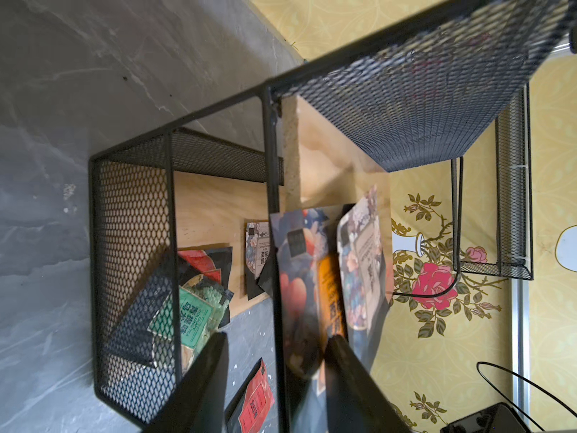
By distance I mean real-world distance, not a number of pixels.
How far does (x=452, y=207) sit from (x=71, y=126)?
79.8 centimetres

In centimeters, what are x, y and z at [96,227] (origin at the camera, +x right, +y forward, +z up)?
(-13.7, 16.2, -0.8)

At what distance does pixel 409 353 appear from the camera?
0.77 meters

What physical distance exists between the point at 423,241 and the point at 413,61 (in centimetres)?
73.8

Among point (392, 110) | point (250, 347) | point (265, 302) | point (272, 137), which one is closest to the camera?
point (272, 137)

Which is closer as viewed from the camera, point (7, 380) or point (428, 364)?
point (7, 380)

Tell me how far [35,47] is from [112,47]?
5.2 cm

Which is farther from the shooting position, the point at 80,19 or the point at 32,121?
the point at 80,19

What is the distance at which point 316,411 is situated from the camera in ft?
0.32

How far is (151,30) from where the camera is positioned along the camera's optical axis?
0.682 feet

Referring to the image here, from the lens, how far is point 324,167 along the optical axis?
0.12 metres

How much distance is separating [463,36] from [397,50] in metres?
0.02

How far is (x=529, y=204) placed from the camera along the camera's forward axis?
580 millimetres

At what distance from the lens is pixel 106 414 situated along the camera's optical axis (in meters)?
0.17

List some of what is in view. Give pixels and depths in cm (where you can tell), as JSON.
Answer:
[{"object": "beige tea bag", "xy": [363, 255]}, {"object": "orange-printed tea bag", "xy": [302, 285], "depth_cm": 9.0}, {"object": "red tea bag", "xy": [210, 262], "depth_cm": 23.9}]

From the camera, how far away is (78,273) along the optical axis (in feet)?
0.52

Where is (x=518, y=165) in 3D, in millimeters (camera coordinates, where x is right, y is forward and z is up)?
(521, 586, 109)

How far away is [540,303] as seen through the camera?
62.7 cm
